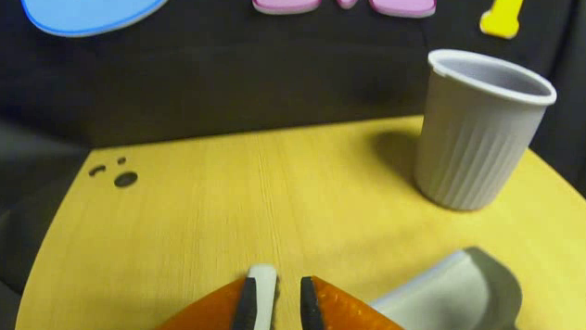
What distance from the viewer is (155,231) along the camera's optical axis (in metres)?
0.408

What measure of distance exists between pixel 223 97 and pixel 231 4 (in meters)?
0.191

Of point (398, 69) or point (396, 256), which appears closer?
point (396, 256)

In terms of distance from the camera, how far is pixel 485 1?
411 millimetres

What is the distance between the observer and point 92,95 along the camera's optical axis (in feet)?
1.401

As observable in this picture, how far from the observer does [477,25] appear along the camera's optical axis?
0.451 metres

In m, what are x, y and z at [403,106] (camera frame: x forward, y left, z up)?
(0.601, -0.242, 0.142)

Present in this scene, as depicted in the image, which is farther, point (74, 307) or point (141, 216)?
point (141, 216)

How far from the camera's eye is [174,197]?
0.473 meters

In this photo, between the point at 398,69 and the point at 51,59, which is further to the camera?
the point at 398,69

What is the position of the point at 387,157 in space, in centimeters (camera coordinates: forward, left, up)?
(56.7, -18.7, 1.6)

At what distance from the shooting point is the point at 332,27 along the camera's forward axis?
43.7 centimetres

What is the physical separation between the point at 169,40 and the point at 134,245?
0.362 m

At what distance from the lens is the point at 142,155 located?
0.570 m

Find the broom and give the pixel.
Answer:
(261, 310)

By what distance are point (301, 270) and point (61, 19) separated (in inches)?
21.71

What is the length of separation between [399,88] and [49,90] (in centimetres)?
68.2

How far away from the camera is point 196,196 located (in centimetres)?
48.0
